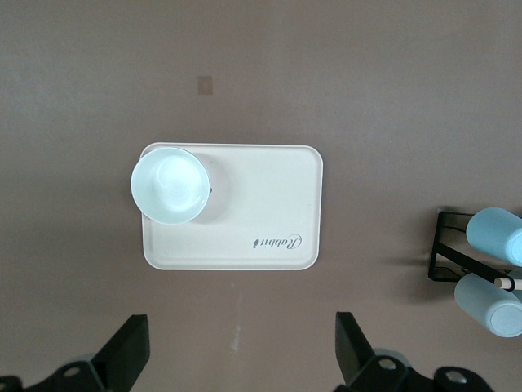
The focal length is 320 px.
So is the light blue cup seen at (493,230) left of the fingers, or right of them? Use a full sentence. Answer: Compared with the jaws, the light blue cup seen at (493,230) is off to the right.
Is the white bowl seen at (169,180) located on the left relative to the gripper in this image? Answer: yes
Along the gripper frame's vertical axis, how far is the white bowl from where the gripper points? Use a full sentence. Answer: Relative to where the jaws point in the wrist view, the white bowl is 63mm up.
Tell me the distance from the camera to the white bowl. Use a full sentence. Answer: From the viewpoint of this photo, the white bowl is 517mm away.
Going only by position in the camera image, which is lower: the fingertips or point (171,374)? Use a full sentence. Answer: In the camera image, point (171,374) appears lower than the fingertips.
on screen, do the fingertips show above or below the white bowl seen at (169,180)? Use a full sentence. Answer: In the image, the fingertips are below the white bowl seen at (169,180).
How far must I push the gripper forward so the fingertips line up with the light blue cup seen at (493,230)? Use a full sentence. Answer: For the fingertips to be even with the light blue cup seen at (493,230), the arm must advance 290mm.
